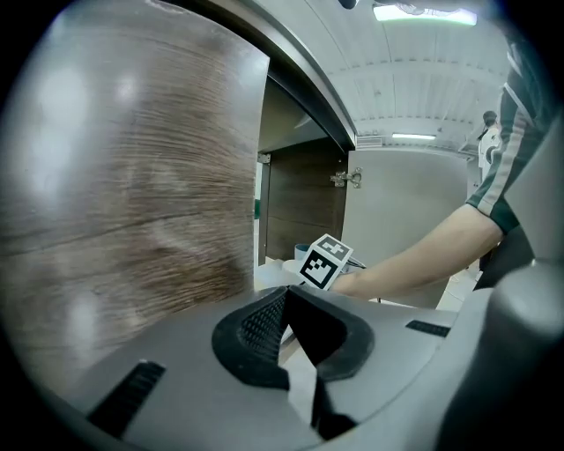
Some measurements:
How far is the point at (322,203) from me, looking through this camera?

About 47.0 centimetres.

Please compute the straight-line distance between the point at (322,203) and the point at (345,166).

About 14.9 centimetres.

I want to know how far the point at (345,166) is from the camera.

About 40.1 centimetres.

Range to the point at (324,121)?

About 23.8 centimetres.

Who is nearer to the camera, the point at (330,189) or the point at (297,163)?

The point at (330,189).

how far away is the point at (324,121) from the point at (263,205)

About 50.3 centimetres.

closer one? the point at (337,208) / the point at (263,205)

The point at (337,208).

